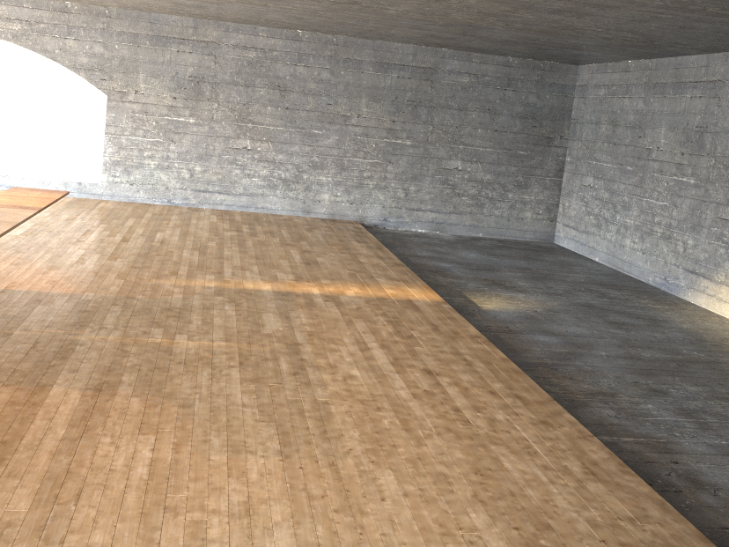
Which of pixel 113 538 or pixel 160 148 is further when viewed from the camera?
pixel 160 148

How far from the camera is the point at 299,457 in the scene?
347cm

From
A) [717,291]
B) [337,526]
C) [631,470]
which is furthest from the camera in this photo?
[717,291]

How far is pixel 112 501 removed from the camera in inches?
115

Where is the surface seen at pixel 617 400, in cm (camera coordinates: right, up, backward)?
(157, -78, -495)

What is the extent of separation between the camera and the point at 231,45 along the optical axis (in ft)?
33.1

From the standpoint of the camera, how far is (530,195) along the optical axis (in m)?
11.3

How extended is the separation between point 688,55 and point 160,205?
673 cm

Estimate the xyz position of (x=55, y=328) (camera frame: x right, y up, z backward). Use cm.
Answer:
(-190, -34, -479)

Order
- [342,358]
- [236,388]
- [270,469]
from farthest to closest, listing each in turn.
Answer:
1. [342,358]
2. [236,388]
3. [270,469]

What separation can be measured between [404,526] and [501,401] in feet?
5.21

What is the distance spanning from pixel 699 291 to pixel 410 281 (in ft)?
10.3

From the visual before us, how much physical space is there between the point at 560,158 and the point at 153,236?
6116mm

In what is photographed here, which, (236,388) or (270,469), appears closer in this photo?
(270,469)

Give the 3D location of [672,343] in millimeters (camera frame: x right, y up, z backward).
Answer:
(2506, -566, -6482)

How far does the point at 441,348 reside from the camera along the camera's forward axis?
533cm

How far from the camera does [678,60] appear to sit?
8.64m

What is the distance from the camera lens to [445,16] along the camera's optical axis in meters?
7.30

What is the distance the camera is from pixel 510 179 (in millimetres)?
11207

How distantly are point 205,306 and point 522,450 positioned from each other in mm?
2734

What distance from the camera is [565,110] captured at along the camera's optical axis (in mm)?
11131

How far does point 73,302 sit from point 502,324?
131 inches

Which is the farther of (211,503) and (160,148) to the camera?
(160,148)
